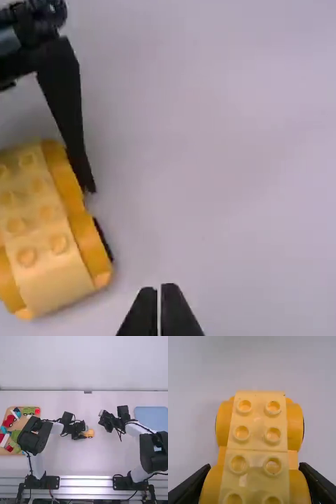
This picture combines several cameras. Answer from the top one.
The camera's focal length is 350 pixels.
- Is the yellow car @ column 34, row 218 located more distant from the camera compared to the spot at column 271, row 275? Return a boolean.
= false
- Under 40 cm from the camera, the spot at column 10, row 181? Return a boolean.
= true
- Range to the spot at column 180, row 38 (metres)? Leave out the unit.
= 0.284
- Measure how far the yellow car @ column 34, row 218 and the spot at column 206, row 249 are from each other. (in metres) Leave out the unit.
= 0.098
